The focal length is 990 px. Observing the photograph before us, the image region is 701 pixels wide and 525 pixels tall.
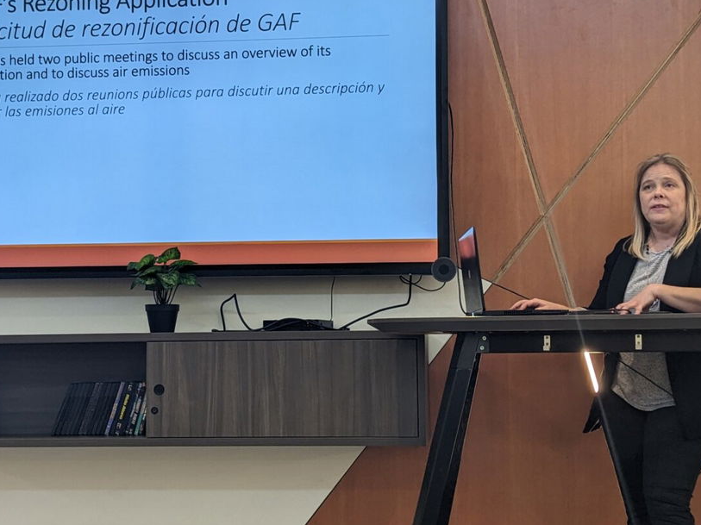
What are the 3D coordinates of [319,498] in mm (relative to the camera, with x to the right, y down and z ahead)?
(-100, 753, 3175)

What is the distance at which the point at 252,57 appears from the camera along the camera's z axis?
318 centimetres

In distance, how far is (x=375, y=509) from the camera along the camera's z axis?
316 cm

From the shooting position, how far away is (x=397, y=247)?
3107 mm

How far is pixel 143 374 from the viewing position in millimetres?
3218

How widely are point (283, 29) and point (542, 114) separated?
880 mm

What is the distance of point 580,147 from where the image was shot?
320 centimetres

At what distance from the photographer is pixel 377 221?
311 centimetres

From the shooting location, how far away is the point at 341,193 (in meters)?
3.13

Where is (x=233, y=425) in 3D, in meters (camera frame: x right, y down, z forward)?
(-0.34, 0.47, 2.82)

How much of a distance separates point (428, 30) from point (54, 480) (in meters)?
1.89

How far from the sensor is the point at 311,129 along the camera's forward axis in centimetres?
315

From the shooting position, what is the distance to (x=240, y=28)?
3.19 m

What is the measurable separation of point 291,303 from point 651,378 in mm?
1150

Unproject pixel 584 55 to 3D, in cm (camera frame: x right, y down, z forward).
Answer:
(75, -67, 322)

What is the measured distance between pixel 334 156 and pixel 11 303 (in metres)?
1.18

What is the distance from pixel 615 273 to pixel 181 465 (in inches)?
58.3

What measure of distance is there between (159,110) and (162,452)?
111 centimetres
